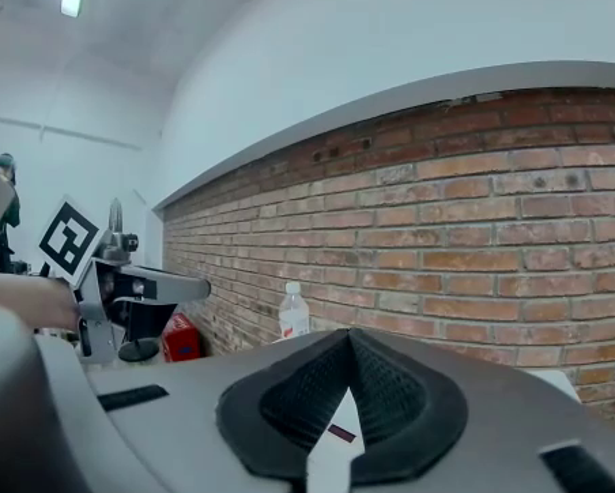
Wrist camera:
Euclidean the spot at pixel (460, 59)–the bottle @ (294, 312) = 67.8 centimetres
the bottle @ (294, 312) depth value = 46.7 centimetres
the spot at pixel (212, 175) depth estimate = 107.8 centimetres
